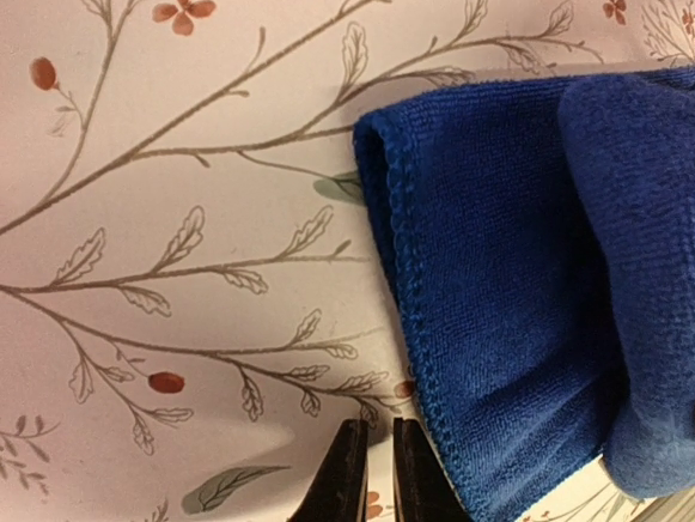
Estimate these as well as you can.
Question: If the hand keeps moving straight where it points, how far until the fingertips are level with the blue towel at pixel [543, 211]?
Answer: 2.9 cm

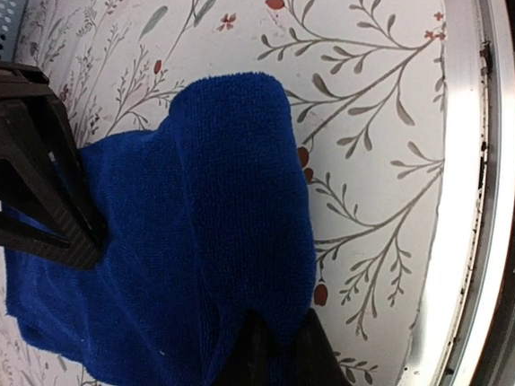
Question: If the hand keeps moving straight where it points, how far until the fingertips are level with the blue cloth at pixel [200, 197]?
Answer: 1.2 cm

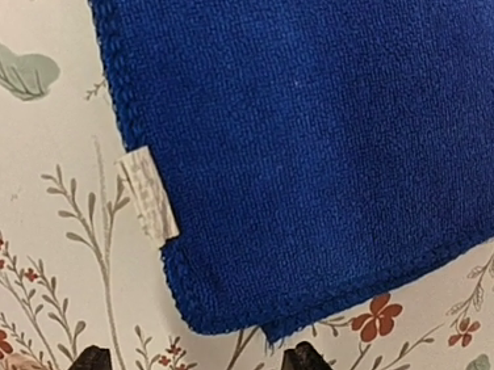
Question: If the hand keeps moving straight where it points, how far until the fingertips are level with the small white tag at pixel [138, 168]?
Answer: 3.8 cm

